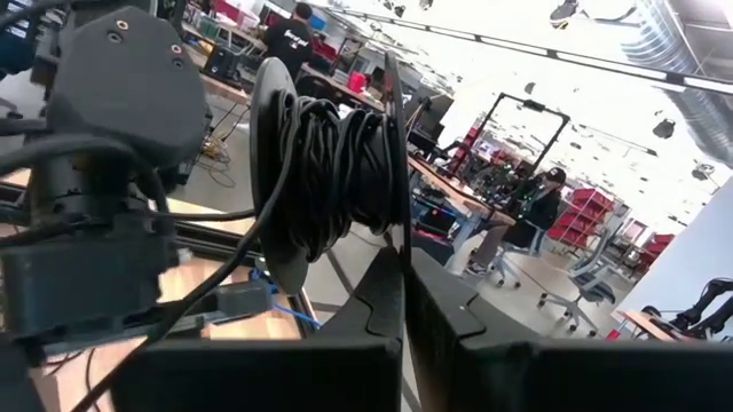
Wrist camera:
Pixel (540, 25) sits 407.9 cm from the camera.
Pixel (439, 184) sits 323.7 cm from the camera.
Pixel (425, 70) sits 490.3 cm from the camera.
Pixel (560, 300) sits 395.1 cm from the camera.
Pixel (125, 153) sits 17.0 cm from the camera.
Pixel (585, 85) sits 428.6 cm from the camera.
